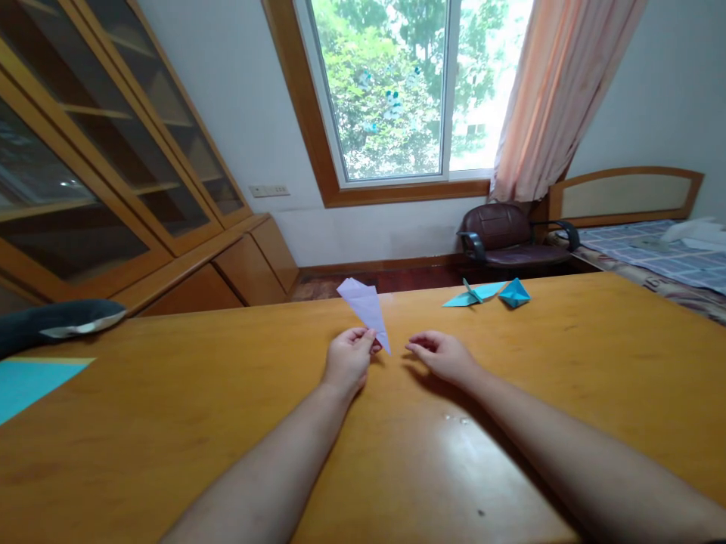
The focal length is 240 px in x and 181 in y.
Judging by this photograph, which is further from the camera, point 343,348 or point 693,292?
point 693,292

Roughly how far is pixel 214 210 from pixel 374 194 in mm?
925

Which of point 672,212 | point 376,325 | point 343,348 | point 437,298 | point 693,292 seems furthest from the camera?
point 672,212

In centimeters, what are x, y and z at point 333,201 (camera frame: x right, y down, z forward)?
(-18.9, -64.0, 164.1)

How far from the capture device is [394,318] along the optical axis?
53.7 centimetres

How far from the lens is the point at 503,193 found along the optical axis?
158.0 cm

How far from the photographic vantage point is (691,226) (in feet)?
4.14

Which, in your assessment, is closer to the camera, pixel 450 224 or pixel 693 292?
pixel 693 292

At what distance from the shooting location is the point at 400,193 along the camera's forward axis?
1.60 m

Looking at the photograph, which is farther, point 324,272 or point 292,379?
point 324,272

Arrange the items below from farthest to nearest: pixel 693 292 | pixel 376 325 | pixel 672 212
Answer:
pixel 672 212, pixel 693 292, pixel 376 325

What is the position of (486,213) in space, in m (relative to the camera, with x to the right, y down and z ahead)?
(0.890, -0.555, 1.596)

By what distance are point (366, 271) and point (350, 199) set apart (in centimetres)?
73.4

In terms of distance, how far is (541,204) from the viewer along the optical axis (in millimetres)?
1556

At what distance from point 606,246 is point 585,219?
1.427 ft

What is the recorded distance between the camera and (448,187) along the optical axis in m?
1.56

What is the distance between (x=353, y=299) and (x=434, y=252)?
1.66 m

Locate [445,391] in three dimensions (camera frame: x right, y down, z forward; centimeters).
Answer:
(13.1, 25.0, 35.7)

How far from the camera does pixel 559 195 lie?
1.42 m

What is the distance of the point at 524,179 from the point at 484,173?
0.28m

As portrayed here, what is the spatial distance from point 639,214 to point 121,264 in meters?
2.89

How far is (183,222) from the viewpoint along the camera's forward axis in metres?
1.84

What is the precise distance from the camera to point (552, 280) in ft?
1.91
